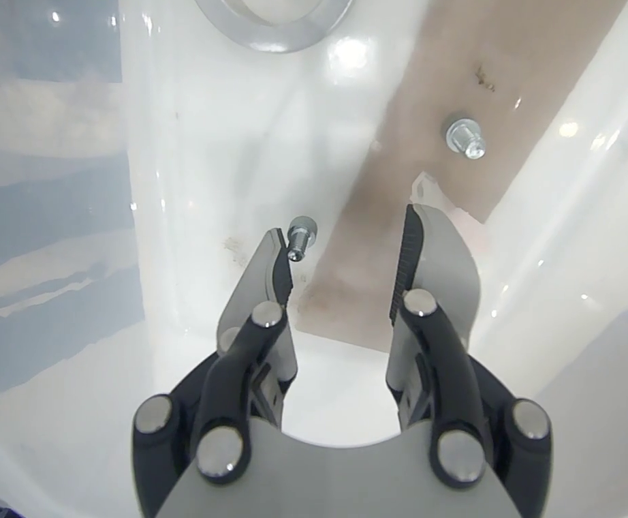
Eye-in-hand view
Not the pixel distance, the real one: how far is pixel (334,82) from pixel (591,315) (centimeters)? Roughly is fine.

I'd say 18 cm.

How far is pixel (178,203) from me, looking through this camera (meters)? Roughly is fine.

Pixel (178,203) sits about 0.14 m away.

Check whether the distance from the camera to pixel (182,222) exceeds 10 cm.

Yes.

